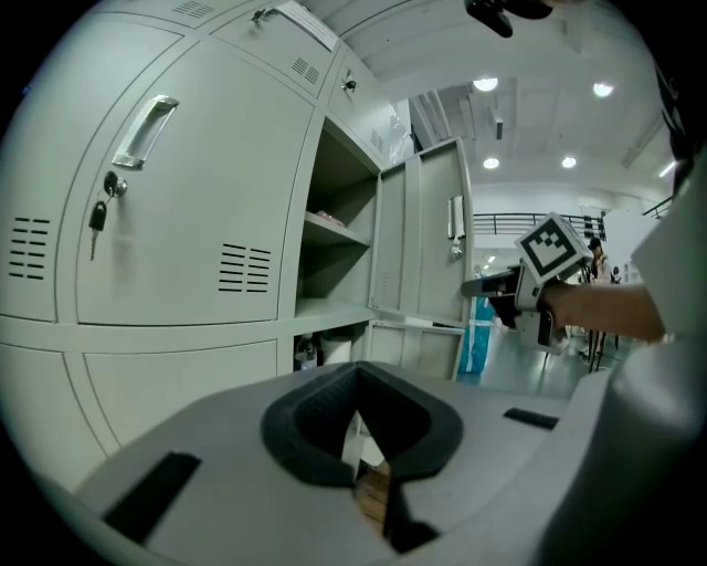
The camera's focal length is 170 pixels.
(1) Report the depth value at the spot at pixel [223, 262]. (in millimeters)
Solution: Depth: 174 mm.
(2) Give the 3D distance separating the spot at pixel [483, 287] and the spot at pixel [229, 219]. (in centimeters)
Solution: roughly 36.7 cm
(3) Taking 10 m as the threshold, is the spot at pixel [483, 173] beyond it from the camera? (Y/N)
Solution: N
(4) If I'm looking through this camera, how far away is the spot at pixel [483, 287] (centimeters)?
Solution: The camera is 21.7 cm from the spot at pixel [483, 287].
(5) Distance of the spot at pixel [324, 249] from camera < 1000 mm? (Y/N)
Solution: Y
